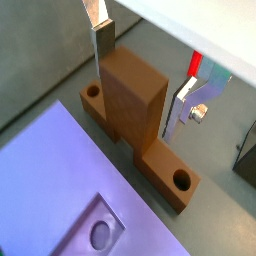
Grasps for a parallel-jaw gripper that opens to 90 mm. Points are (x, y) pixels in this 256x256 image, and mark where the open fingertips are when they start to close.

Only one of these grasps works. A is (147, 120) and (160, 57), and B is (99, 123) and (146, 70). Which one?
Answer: B

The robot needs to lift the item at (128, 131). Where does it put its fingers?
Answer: [[98, 76], [161, 130]]

